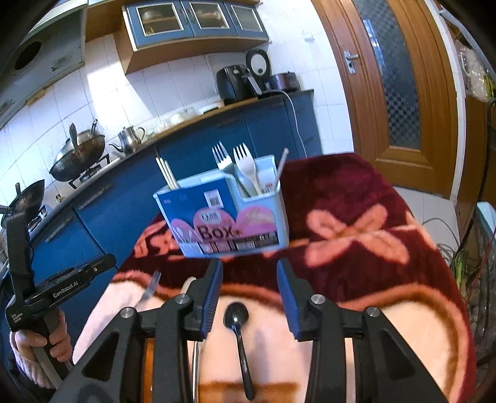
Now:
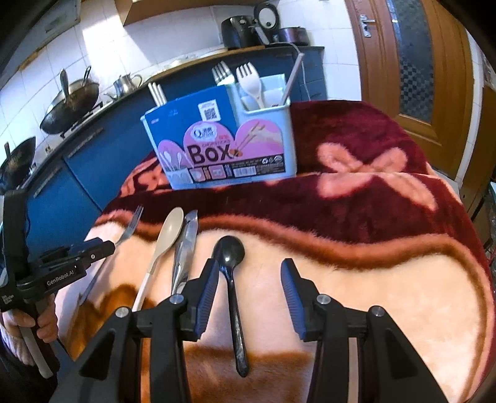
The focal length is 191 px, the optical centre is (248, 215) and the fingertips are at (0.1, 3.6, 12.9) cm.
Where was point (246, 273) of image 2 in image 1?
[250, 329]
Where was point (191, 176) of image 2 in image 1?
[201, 248]
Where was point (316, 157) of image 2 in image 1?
[306, 224]
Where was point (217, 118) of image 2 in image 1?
[220, 205]
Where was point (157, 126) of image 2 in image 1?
[169, 206]
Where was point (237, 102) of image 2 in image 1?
[236, 191]
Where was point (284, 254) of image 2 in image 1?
[278, 314]
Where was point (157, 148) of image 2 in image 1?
[170, 223]
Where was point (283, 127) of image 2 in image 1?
[275, 210]
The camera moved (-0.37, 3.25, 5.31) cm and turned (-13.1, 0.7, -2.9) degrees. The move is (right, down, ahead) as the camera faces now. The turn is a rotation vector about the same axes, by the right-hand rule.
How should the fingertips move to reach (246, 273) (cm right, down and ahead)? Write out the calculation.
In image 1: (250, 329)
Lens distortion: too large to triangulate
Depth: about 14.4 cm
Right of the camera = (x - centre x) * depth / focal length = (246 - 248) * 14.4 / 191 = -0.2 cm
Down from the camera = (y - centre y) * depth / focal length = (273 - 215) * 14.4 / 191 = 4.4 cm
Offset = (right, down, depth) - fingertips = (-0.2, 4.4, 14.4) - (0.1, 3.6, 12.9) = (-0.3, 0.8, 1.5) cm
If I closed now, would that point be between the fingertips? maybe
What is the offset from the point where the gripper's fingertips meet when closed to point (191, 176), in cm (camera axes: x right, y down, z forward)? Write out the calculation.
In image 1: (201, 248)
Lens distortion: too large to triangulate
Depth: about 23.9 cm
Right of the camera: about -7.5 cm
Down from the camera: about -5.1 cm
Offset = (right, down, depth) - fingertips = (-7.5, -5.1, 23.9) - (0.1, 3.6, 12.9) = (-7.6, -8.7, 11.0) cm
If I closed now, would that point be between the fingertips? no
